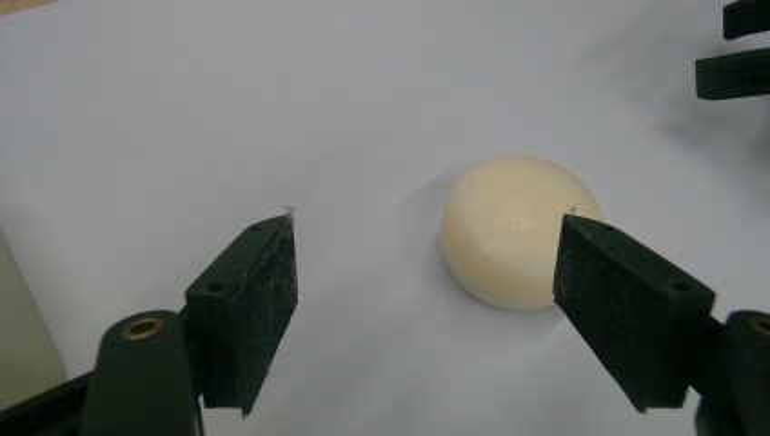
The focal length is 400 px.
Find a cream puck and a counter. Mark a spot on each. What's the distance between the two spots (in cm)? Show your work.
Cream puck: pixel (518, 226), depth ~ 15.3 cm
Counter: pixel (226, 109), depth ~ 23.2 cm
Gap across the image ~ 16.0 cm
Depth gap = 23.2 - 15.3 = 7.9 cm
Straight-line distance = sqrt(gap across the image**2 + depth gap**2) = sqrt(16.0**2 + 7.9**2) = 17.8 cm
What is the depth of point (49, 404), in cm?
5.8
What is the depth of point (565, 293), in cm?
9.6
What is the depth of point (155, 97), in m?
0.236
